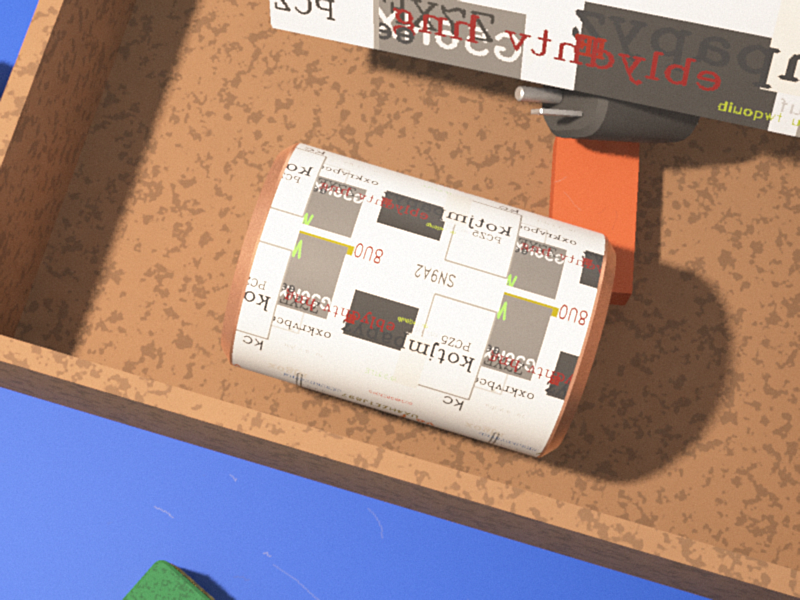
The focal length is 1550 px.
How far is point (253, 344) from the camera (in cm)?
46.9
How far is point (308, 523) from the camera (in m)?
0.53
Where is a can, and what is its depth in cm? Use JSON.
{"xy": [418, 300], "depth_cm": 45.6}
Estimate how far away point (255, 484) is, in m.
0.53
